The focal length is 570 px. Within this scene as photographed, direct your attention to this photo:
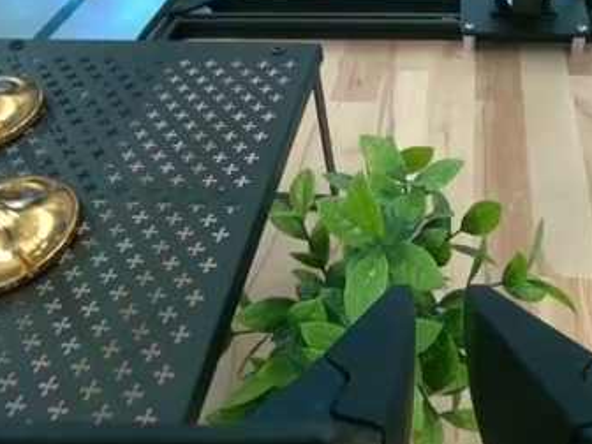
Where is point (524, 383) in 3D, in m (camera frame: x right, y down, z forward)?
(0.028, 0.020, 0.067)

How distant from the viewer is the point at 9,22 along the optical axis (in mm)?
2700

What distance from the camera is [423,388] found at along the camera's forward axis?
22.1 cm

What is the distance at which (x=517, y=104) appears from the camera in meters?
0.51

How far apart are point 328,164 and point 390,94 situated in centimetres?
16.8

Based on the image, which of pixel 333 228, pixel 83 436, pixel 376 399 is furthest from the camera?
pixel 333 228

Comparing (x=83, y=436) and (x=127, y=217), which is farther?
(x=127, y=217)

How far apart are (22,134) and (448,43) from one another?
1.405 ft

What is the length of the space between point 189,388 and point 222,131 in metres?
0.15

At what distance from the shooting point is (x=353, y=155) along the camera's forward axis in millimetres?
495

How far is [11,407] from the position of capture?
221 millimetres

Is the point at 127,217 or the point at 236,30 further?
the point at 236,30

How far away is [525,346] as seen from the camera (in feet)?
0.24

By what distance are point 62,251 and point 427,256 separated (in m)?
0.16

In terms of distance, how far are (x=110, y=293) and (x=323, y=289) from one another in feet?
0.29

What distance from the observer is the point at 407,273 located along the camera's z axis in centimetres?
20.1

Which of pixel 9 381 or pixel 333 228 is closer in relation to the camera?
pixel 333 228

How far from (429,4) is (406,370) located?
62.6 centimetres

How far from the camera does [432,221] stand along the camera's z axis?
9.56 inches

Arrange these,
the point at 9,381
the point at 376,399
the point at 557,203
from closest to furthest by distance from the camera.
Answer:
the point at 376,399 < the point at 9,381 < the point at 557,203

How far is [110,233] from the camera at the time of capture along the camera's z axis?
0.28 meters

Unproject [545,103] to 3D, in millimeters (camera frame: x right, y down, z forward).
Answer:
(232, -111, 501)

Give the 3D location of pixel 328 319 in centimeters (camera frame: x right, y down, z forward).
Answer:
(1.3, 3.6, 21.5)
